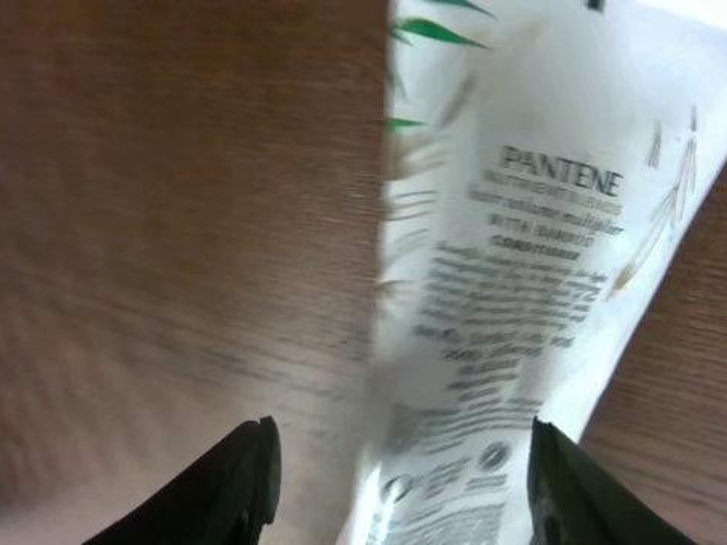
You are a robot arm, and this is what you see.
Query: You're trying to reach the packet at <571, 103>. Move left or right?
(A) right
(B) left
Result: A
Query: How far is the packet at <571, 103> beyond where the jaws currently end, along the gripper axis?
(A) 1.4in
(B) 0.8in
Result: B
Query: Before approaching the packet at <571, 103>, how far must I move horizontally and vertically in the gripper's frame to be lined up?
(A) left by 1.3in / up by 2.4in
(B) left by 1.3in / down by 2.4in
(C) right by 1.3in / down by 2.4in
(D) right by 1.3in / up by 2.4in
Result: D
